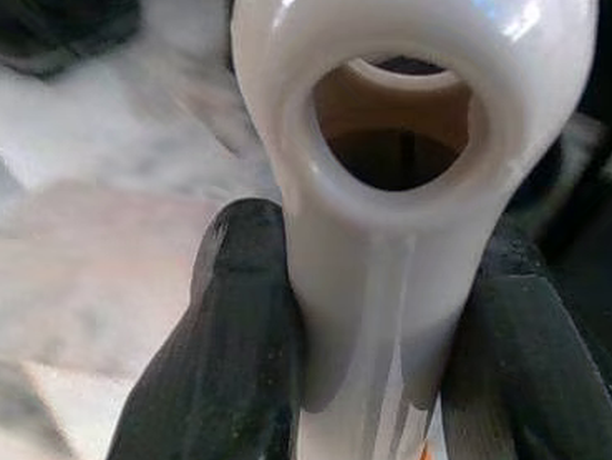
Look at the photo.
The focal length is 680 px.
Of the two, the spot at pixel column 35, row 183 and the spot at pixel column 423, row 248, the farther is the spot at pixel column 35, row 183.
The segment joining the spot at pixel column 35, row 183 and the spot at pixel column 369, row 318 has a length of 1048 mm.
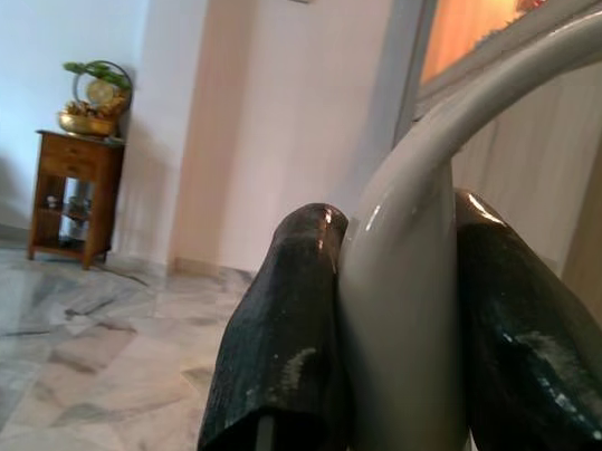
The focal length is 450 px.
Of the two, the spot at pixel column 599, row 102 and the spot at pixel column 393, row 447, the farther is the spot at pixel column 599, row 102.
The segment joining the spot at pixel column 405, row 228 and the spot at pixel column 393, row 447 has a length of 32 mm.
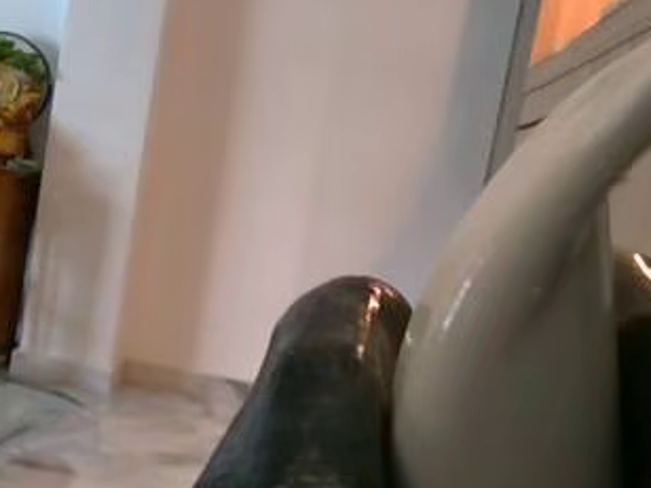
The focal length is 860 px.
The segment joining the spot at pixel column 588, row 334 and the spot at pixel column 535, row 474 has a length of 12 mm.
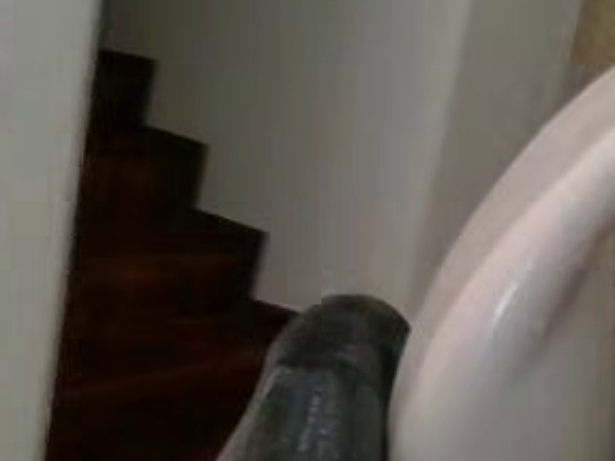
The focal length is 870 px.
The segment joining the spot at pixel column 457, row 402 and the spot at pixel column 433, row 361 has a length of 4 mm.
